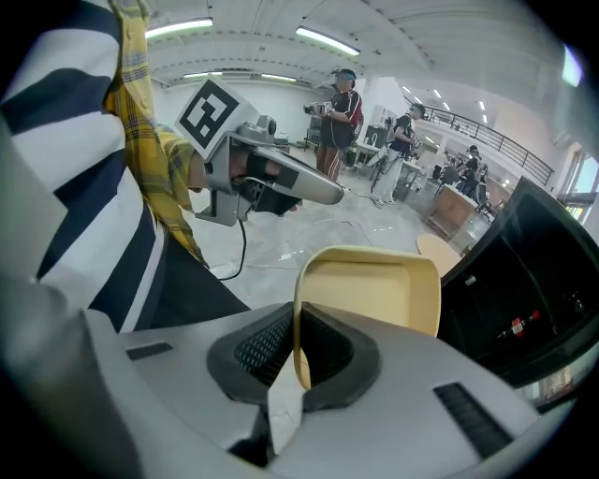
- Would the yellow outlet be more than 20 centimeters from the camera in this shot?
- Not in view
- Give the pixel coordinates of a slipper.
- Slipper not found
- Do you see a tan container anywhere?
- Yep
